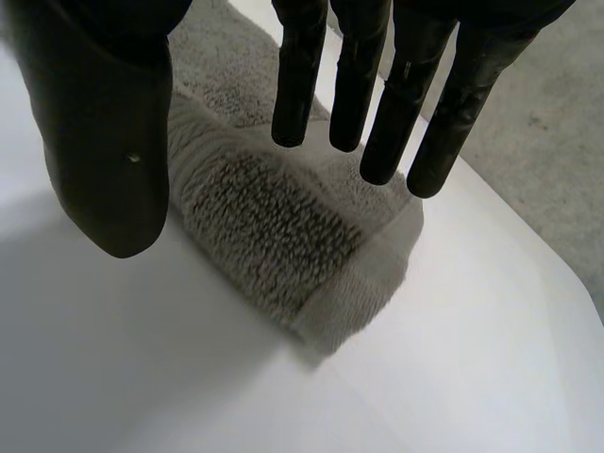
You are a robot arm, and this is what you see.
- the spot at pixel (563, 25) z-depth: 491 millimeters
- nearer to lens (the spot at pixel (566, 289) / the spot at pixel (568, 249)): The spot at pixel (566, 289)
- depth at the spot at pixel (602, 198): 532 millimeters
